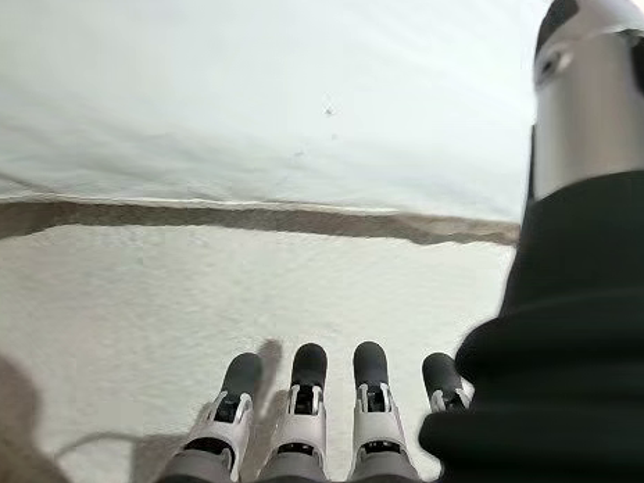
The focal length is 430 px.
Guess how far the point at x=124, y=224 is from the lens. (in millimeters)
That's 326 millimeters.
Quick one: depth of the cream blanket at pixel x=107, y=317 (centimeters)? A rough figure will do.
The camera is 32 centimeters from the cream blanket at pixel x=107, y=317.
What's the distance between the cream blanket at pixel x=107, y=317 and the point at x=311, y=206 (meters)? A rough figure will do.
The distance is about 0.17 meters.
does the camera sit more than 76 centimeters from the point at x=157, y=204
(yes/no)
No
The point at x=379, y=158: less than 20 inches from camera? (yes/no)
Yes
